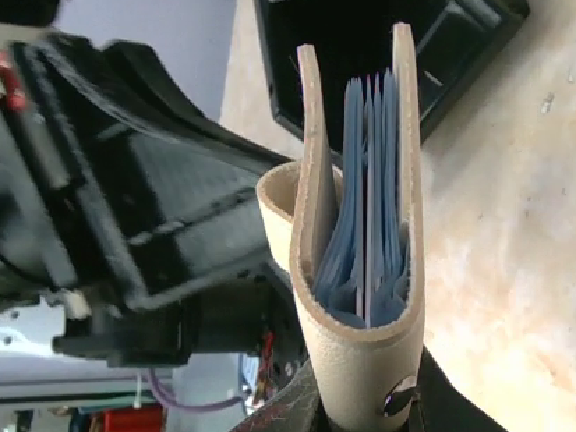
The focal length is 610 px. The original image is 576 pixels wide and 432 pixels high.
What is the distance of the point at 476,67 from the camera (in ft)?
0.811

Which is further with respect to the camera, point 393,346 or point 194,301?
point 194,301

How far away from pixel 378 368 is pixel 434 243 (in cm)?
23.7

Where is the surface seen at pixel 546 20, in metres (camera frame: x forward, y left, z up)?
(0.246, -0.109, 0.083)

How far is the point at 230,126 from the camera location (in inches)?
26.85

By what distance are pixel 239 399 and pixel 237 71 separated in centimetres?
34.2

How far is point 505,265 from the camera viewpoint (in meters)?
0.256

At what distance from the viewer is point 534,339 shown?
23.6cm

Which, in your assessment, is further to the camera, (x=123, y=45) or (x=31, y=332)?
(x=31, y=332)

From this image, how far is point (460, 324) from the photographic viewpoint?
0.925 feet

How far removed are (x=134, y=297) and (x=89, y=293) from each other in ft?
0.048

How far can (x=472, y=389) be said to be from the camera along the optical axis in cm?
27.0

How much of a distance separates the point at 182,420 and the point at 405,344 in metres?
0.764

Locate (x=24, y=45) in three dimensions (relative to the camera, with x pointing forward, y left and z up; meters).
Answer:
(0.227, 0.087, 0.057)

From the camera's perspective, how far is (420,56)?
25.7 cm

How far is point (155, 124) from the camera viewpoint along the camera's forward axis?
0.726 feet

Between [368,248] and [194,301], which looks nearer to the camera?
[368,248]
